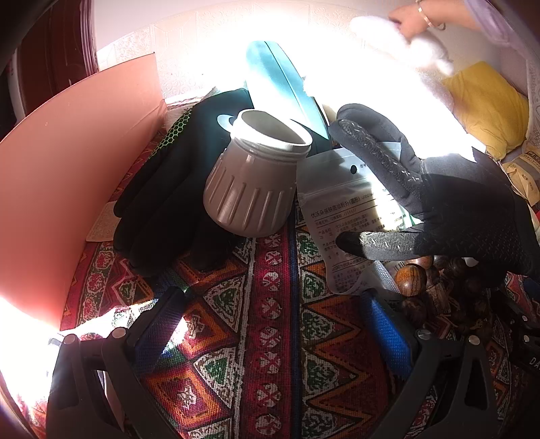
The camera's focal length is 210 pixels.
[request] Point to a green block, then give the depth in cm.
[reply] I can't spot any green block.
[request] distance camera point column 262, row 253
[reply] roughly 10.8 cm
